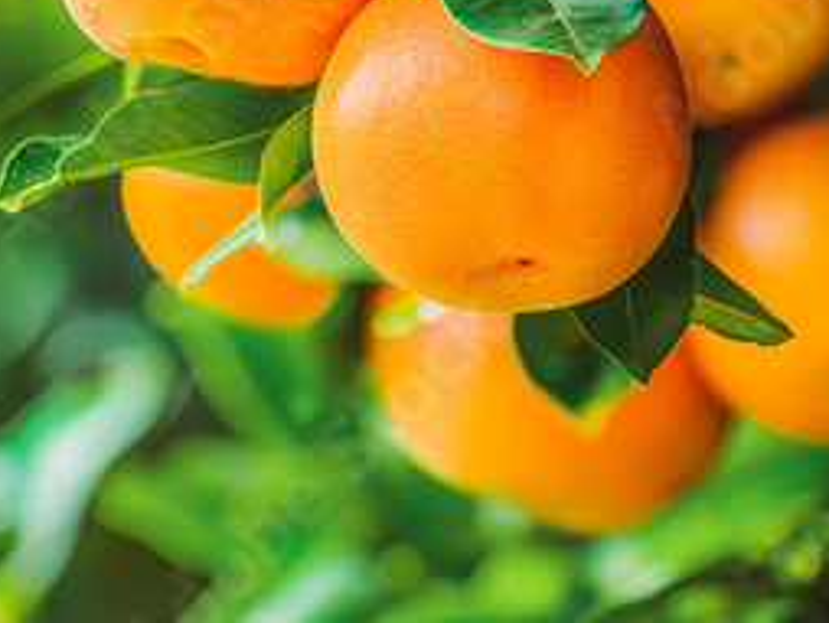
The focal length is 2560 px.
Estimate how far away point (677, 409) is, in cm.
67.5
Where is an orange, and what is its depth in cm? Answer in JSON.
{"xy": [497, 158], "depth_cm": 48.3}
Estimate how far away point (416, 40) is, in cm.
48.6
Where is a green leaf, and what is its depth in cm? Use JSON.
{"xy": [158, 138], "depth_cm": 53.0}
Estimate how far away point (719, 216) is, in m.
0.657
